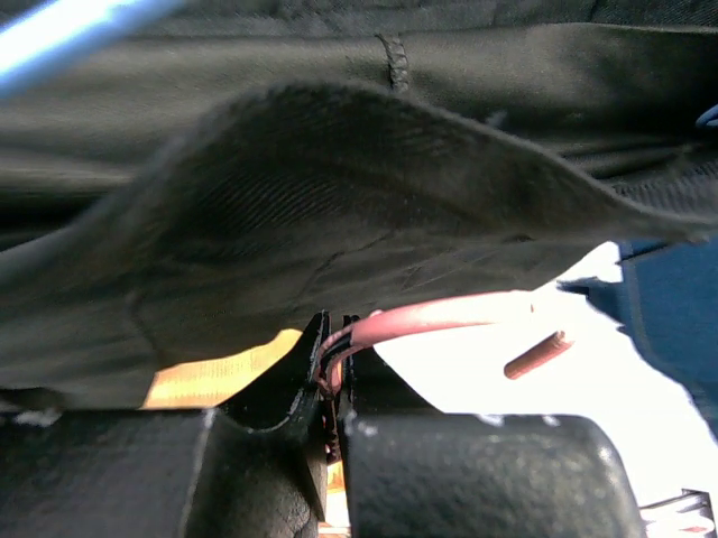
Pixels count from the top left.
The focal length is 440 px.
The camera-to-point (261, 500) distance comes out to 2.0 inches.
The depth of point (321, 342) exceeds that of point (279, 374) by 0.8 inches.
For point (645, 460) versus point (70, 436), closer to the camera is point (70, 436).
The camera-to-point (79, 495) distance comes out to 1.2 inches.
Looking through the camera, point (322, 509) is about 3.1 inches away.
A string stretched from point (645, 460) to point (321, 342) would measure 31.8 inches.
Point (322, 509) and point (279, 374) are 1.1 inches apart.
